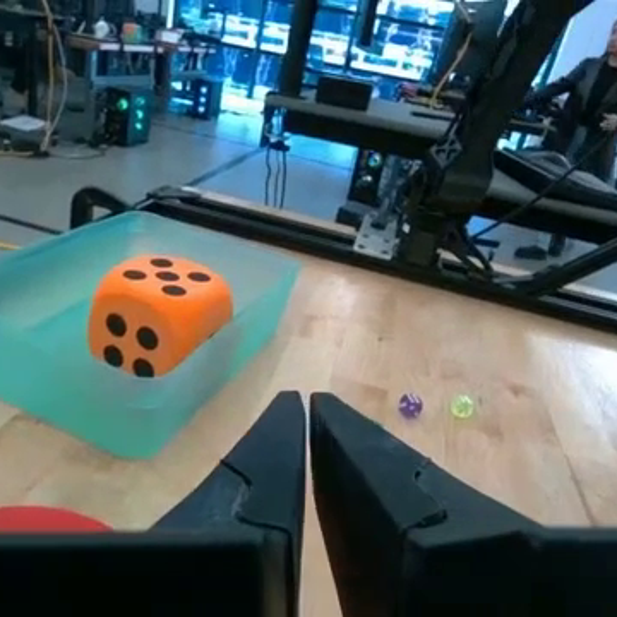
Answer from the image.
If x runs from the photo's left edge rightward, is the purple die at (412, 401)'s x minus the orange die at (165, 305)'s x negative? no
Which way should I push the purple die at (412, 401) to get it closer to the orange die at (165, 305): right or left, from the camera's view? left
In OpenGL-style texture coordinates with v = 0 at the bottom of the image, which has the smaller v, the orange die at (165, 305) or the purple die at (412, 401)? the purple die
